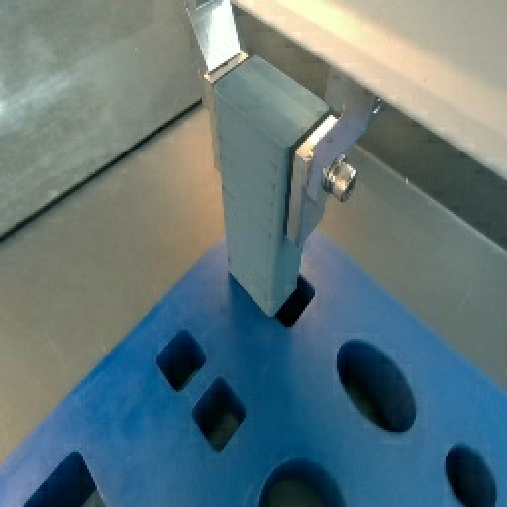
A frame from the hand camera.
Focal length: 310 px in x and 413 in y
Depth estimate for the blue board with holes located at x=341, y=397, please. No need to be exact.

The blue board with holes located at x=341, y=397 sits about 166 mm away.

